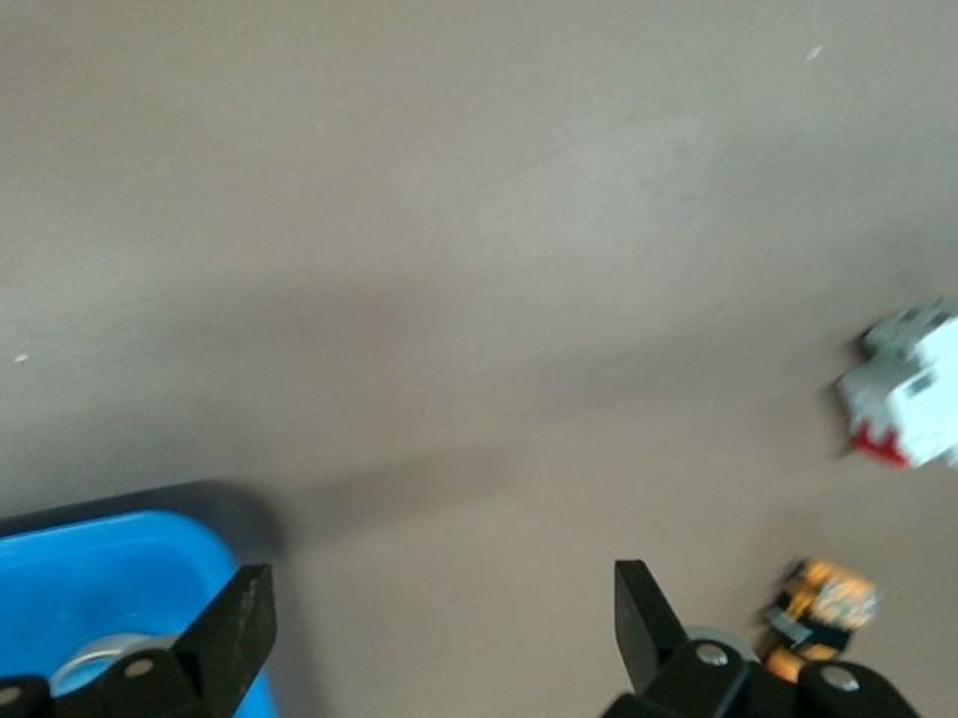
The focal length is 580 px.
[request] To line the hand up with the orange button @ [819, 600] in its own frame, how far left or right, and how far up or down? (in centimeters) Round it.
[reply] right 19 centimeters and down 8 centimeters
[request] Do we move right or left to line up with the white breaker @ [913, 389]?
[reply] right
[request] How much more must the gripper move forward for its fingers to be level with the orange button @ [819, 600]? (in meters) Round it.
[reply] approximately 0.13 meters
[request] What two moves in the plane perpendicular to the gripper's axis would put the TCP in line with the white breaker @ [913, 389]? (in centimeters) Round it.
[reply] right 22 centimeters and up 3 centimeters
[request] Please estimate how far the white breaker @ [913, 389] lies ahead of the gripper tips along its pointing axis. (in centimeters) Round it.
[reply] approximately 12 centimeters
